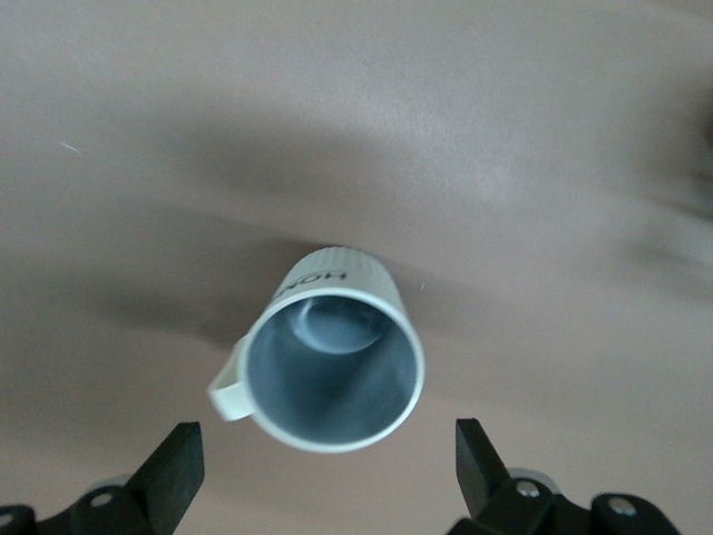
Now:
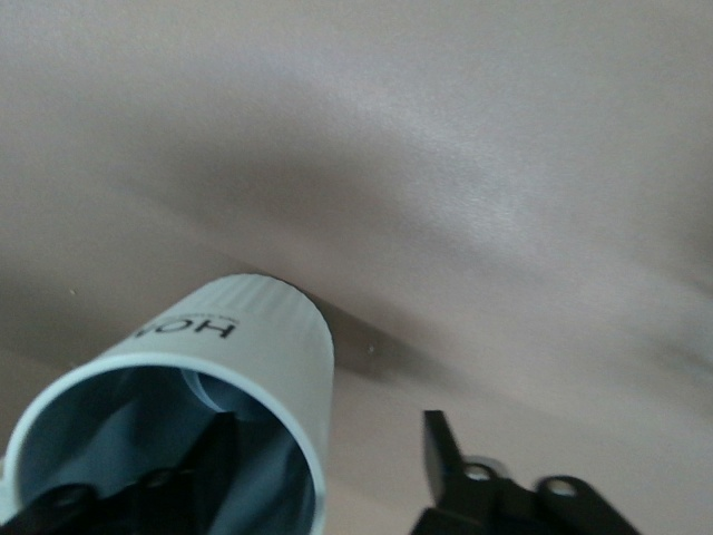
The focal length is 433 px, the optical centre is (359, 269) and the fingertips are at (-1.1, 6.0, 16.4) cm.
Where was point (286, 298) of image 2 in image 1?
[362, 257]
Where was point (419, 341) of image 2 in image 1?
[456, 276]
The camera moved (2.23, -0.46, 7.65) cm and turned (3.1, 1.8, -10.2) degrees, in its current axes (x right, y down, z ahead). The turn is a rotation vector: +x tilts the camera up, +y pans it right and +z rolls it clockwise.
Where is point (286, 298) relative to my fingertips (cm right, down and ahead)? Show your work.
In image 1: (362, 257)
Lens distortion: small
Without the rotation = (362, 257) rotated by (-3.1, -1.8, 10.2) degrees = (348, 280)
Shift in x = 348 − 286 = 62 px
Pixels from centre = 348 − 359 = -11 px
Depth = (focal length × move right − pixels from centre × move ahead) / shift = (433 × 2.23 − (-11) × 7.65) / 62 = (965.59 − (-84.15)) / 62 = 1049.74 / 62 = 16.9 cm
Right of the camera = (x − centre x) × depth / focal length = (286 − 359) × 16.9 / 433 = -2.8 cm
Down from the camera = (y − centre y) × depth / focal length = (298 − 269) × 16.9 / 433 = 1.1 cm
From the fingertips = (right, down, depth) − fingertips = (-2.8, 1.1, 16.9) − (-1.1, 6.0, 16.4) = (-1.7, -4.9, 0.5) cm
If I closed now, would that point be between the fingertips? no
